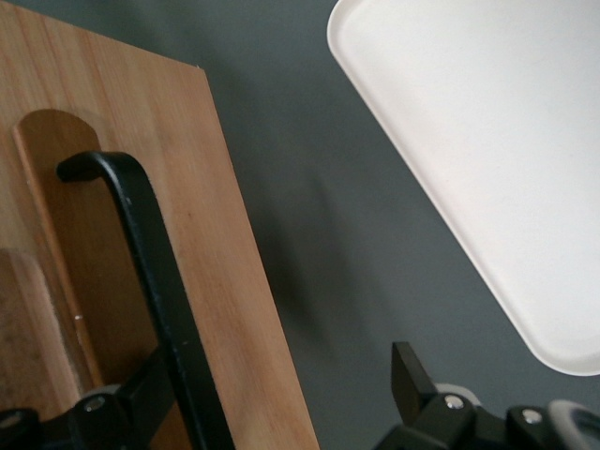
the point at <433, 336> or the point at <158, 376> nearer to camera
Answer: the point at <158, 376>
Report the depth value at the point at <22, 352>. [meters]
Answer: 0.123 meters
Camera distance of the point at <182, 305>? [meters]
Answer: 0.113 meters
Depth of the point at <24, 146> from the viewer? [meters]
Answer: 0.127 meters
Range to the point at <249, 280>? [meters]
Answer: 0.209 meters
How far off is the point at <467, 377> from whoever took this picture? [meters]
Answer: 0.341 meters
